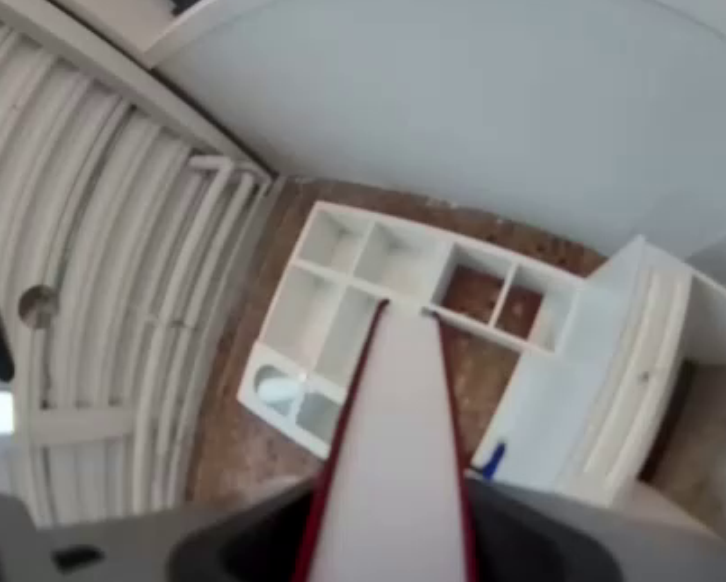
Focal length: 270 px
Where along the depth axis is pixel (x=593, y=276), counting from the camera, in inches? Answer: approximately 26.8 in
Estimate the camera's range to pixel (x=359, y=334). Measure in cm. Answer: approximately 125.2 cm
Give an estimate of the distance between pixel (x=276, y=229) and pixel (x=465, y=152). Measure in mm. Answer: approximately 1224 mm
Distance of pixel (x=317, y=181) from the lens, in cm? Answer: approximately 174.4 cm
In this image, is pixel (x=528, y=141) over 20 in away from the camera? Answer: yes
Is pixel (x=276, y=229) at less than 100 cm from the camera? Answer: no
